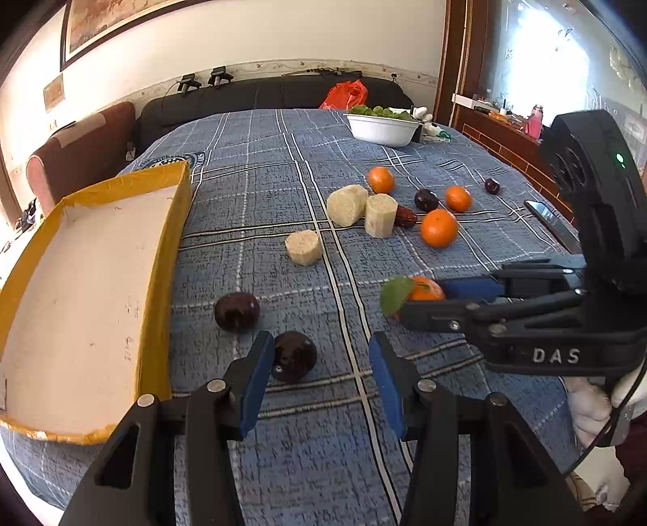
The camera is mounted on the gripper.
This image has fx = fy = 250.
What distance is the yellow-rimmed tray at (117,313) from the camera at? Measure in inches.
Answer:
The yellow-rimmed tray at (117,313) lies at roughly 6 in from the camera.
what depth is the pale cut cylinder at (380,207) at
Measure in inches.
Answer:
The pale cut cylinder at (380,207) is at a depth of 8 in.
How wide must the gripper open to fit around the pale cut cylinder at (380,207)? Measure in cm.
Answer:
The pale cut cylinder at (380,207) is approximately 3 cm in width.
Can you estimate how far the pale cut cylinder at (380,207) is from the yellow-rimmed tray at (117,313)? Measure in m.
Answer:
The yellow-rimmed tray at (117,313) and the pale cut cylinder at (380,207) are 0.24 m apart.
